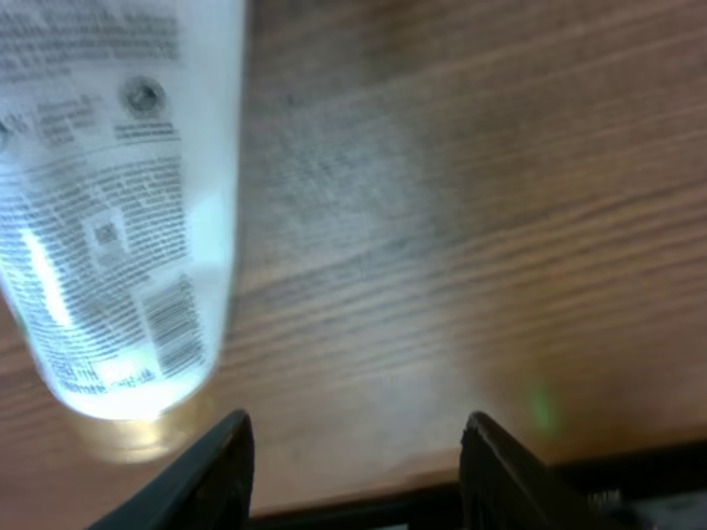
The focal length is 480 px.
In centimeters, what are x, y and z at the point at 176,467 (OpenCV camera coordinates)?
(-2.6, 3.0, 7.0)

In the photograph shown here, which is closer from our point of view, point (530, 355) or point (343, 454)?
point (530, 355)

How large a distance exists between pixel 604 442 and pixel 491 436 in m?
0.240

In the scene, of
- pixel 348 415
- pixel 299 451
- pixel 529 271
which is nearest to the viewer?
pixel 529 271

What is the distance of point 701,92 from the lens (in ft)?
0.426

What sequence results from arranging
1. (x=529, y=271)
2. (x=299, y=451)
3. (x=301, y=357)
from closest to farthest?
(x=529, y=271) → (x=301, y=357) → (x=299, y=451)

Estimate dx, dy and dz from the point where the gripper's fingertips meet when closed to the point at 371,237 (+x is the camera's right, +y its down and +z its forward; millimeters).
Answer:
(6, -43, 61)

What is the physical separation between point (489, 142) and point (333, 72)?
0.048 metres

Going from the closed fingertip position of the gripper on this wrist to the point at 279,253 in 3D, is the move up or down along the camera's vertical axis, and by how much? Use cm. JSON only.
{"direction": "up", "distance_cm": 3.8}

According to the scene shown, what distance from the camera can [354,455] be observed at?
0.259 metres

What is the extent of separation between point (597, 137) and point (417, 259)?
0.066 meters

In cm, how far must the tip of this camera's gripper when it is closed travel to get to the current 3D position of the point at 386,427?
15.4

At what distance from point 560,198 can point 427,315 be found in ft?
0.211

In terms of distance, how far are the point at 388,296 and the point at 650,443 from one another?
8.40 inches

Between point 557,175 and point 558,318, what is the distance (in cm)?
7.1

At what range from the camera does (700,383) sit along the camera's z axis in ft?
0.779

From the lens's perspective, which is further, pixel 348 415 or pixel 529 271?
pixel 348 415

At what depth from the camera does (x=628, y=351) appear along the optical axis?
0.213m

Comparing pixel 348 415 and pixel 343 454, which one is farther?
pixel 343 454

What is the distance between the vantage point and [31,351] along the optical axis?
0.591ft

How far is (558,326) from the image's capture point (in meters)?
0.196

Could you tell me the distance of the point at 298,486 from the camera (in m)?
0.279

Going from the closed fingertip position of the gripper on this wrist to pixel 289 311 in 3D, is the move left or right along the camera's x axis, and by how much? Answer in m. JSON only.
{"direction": "left", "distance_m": 0.024}

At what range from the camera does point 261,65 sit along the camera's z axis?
11.6 centimetres

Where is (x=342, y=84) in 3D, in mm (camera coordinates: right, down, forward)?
(-3, -46, 121)

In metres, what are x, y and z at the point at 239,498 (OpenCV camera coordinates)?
(-0.020, 0.042, 0.085)

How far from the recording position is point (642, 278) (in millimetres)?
180
